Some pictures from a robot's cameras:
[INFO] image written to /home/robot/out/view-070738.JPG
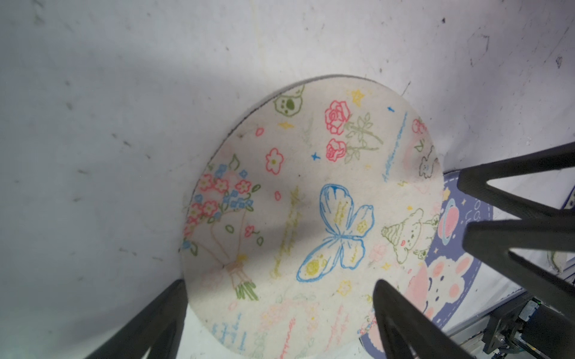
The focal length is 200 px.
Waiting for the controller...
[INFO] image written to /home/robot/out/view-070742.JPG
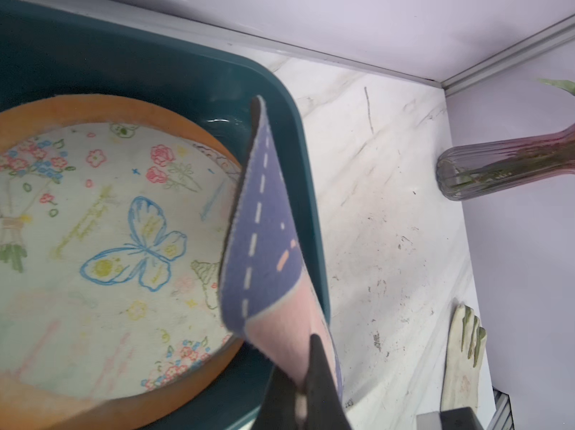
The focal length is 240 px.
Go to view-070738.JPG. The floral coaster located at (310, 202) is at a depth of 4.4 inches.
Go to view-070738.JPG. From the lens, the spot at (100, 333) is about 3.3 inches away.
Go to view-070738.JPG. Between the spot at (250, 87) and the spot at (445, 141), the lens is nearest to the spot at (250, 87).
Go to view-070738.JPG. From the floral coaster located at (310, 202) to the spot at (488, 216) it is 8.4 inches.
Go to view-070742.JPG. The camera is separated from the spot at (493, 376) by 22.0 inches.
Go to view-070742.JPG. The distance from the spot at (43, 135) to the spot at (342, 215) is 11.1 inches.
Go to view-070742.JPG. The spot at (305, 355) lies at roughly 3.0 inches from the camera.
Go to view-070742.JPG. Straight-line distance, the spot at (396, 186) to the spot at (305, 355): 14.6 inches.
